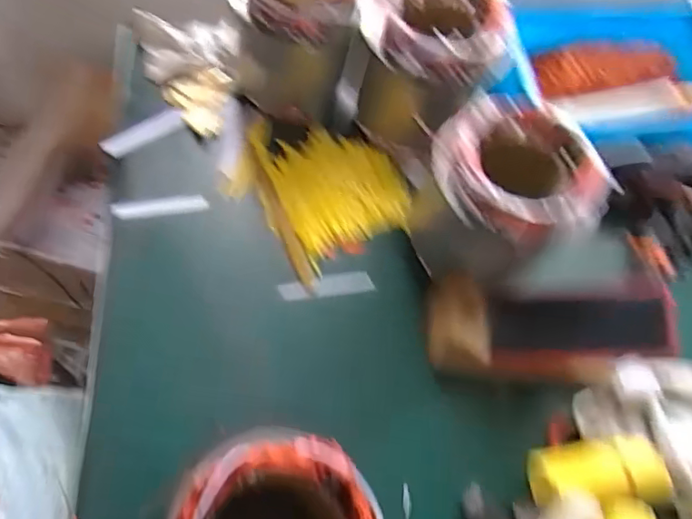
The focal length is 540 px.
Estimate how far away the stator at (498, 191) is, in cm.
57.1
